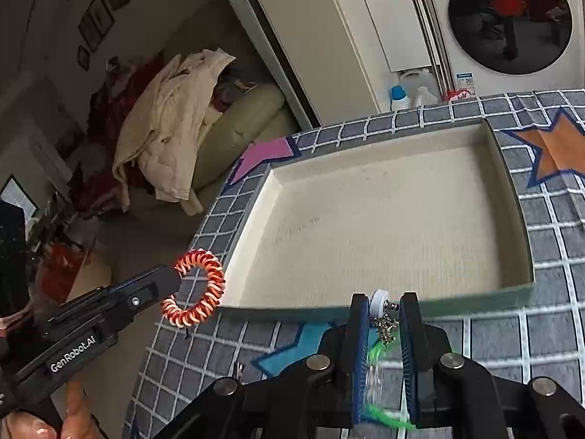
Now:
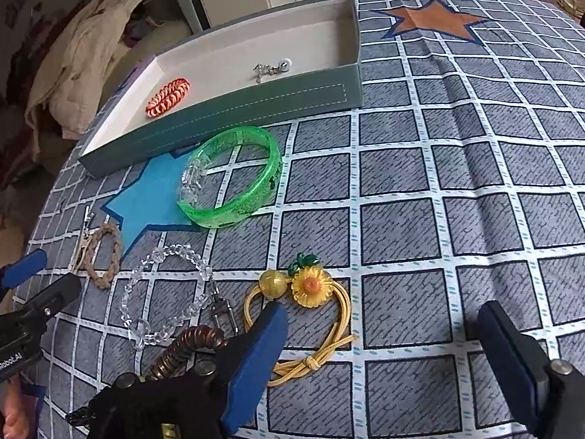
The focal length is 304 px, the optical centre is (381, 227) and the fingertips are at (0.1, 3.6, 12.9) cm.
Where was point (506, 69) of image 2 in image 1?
out of view
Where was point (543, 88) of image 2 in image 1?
out of view
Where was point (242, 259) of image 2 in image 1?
out of view
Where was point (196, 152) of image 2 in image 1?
[372, 348]
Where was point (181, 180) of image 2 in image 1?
[364, 381]
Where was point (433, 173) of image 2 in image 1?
out of view
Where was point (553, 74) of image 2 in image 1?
out of view
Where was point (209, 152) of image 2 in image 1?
[384, 348]
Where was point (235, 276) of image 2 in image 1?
out of view
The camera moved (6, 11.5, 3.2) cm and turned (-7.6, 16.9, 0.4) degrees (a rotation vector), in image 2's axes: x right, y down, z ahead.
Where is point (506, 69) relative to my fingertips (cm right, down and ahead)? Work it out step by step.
Match in image 1: out of view, so can't triangulate
Estimated depth ≈ 22.5 cm
Right of the camera ≈ 11.0 cm
Down from the camera ≈ -13.8 cm
Offset = (right, down, depth) − fingertips = (11.0, -13.8, 22.5) − (0.1, 3.6, 12.9) = (10.9, -17.4, 9.6) cm
Between the fingers? no
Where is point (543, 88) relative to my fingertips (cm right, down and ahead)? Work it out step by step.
Match in image 1: out of view, so can't triangulate
Estimated depth ≈ 21.0 cm
Right of the camera ≈ 13.6 cm
Down from the camera ≈ -11.6 cm
Offset = (right, down, depth) − fingertips = (13.6, -11.6, 21.0) − (0.1, 3.6, 12.9) = (13.5, -15.2, 8.1) cm
Between the fingers? no
